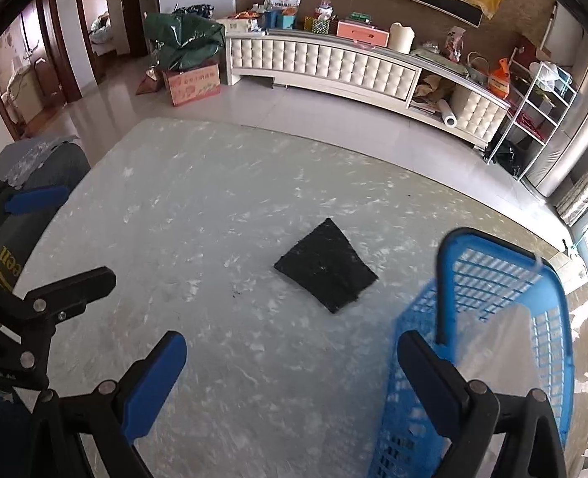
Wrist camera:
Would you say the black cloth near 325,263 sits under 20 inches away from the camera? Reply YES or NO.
YES

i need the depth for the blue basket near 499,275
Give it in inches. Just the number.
7.2

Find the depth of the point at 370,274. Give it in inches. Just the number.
10.6

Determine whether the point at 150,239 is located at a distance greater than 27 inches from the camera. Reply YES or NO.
NO

